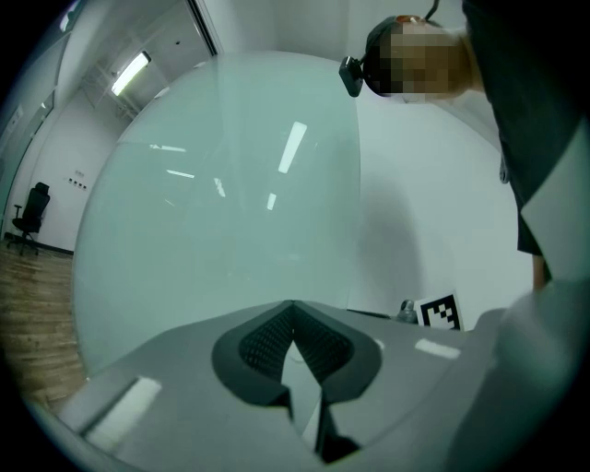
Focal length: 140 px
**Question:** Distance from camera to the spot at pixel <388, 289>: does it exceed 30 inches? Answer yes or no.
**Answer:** no

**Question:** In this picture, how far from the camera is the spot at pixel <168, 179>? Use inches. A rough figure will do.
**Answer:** around 12 inches

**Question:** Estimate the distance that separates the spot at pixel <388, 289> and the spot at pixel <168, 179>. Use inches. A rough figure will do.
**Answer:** around 27 inches

